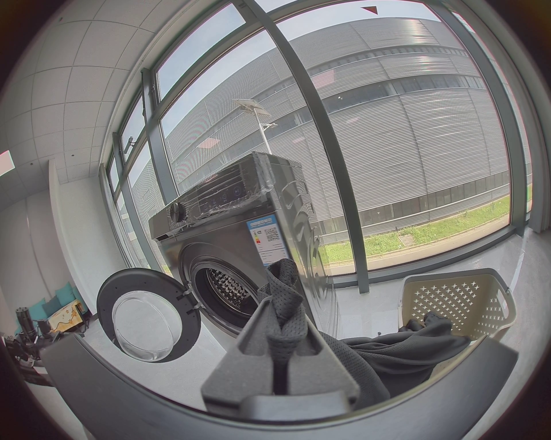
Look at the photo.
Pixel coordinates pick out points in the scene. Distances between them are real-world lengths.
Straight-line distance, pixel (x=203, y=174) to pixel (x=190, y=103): 725 mm.
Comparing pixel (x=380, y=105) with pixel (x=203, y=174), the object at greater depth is pixel (x=203, y=174).
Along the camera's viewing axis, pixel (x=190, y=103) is 1048 mm out.
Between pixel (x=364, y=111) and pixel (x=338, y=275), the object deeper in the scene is pixel (x=338, y=275).
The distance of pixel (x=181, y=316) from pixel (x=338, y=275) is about 910 mm.
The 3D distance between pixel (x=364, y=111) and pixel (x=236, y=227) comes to 883 mm.
